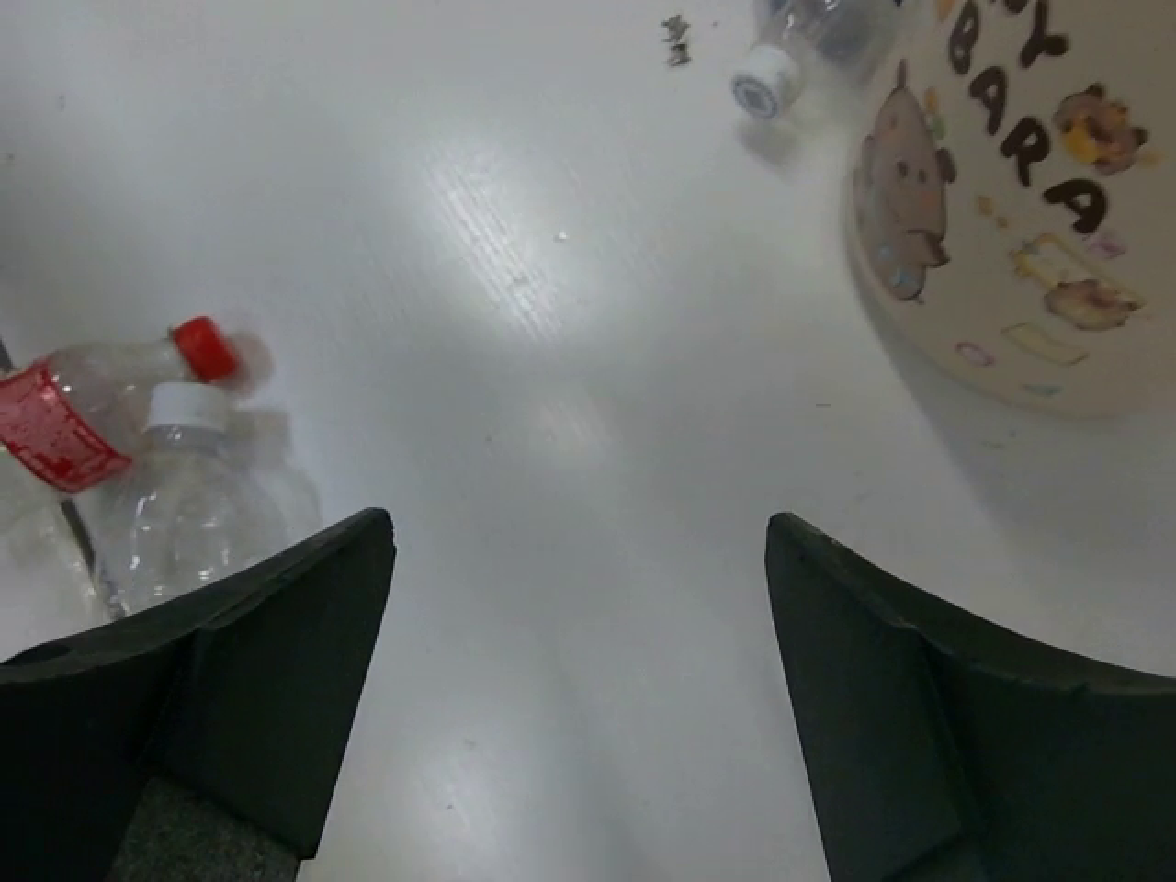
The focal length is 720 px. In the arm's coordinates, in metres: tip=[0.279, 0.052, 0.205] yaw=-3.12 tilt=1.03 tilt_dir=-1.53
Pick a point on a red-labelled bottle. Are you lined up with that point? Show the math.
Red-labelled bottle: pixel (83, 410)
Going straight down, the gripper lands at: (606, 539)
Gap right in the image ≈ -0.227 m
Gap up in the image ≈ 0.054 m
Image right, in the arm's axes = (cos(yaw), sin(yaw)) = (cos(-3.12), sin(-3.12)) = (-1.000, -0.022)
Image up, in the arm's axes = (-sin(yaw), cos(yaw)) = (0.022, -1.000)
Move = gap right × image right + gap up × image up = -0.227 × (-1.000, -0.022) + 0.054 × (0.022, -1.000) = (0.228, -0.049) m
Goal = tip + move = (0.279, 0.052) + (0.228, -0.049) = (0.507, 0.003) m
Distance to move = √(0.228² + (-0.049)²) = 0.233 m
Lined up (within 0.02 m)? 0.233 ≥ 0.02, so no
